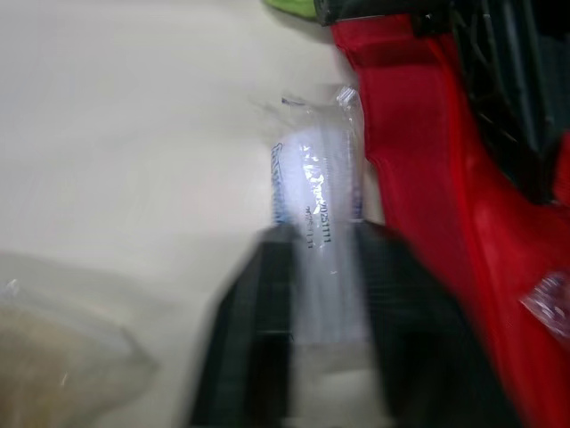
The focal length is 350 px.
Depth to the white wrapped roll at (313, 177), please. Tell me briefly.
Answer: 11.1 centimeters from the camera.
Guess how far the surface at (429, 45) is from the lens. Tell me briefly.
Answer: 13.3 centimeters from the camera.
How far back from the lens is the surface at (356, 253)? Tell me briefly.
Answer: Somewhere near 8.1 centimeters.
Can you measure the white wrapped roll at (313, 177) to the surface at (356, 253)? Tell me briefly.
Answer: roughly 3.7 centimeters
